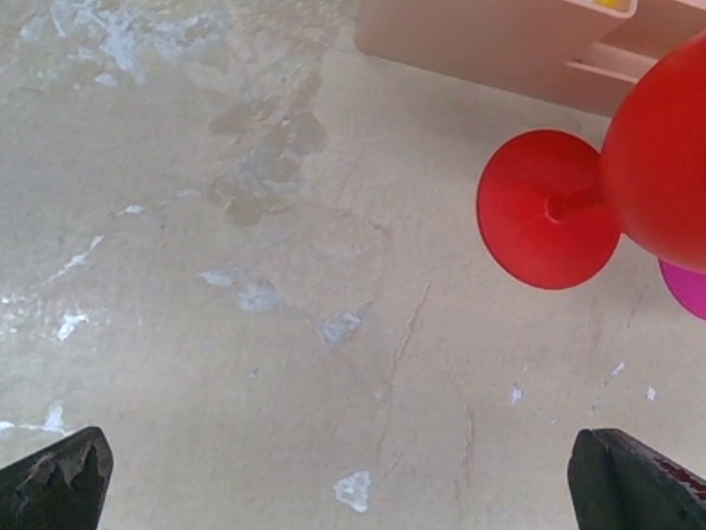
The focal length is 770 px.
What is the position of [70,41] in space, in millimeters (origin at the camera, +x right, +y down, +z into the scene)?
(-111, -88, 314)

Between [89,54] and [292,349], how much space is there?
143mm

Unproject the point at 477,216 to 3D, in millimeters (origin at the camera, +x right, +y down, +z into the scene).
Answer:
(57, -22, 346)

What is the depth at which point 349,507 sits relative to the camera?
1.048ft

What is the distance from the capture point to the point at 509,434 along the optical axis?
339 millimetres

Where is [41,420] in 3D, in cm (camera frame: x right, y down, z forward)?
(-11.9, 6.0, 29.7)

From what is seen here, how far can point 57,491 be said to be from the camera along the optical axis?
124 millimetres

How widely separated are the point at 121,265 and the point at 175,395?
0.056m

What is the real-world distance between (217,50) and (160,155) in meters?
0.051

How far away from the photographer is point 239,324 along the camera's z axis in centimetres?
31.7

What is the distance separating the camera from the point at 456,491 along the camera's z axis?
33.0 centimetres

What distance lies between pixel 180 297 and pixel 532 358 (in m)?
0.158

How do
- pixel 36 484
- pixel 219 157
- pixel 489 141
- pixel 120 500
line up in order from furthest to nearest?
pixel 489 141 → pixel 219 157 → pixel 120 500 → pixel 36 484

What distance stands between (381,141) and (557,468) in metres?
0.169

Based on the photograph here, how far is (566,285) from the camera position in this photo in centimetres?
35.0

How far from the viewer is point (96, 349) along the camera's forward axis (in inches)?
11.96

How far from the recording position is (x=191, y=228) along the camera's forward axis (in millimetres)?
317

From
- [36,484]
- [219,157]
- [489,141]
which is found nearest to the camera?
[36,484]

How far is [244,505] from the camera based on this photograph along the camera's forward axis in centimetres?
31.0

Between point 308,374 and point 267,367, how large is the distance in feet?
0.057

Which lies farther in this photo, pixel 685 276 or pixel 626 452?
pixel 685 276

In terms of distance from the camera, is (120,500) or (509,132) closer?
(120,500)

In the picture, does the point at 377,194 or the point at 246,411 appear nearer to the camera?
the point at 246,411
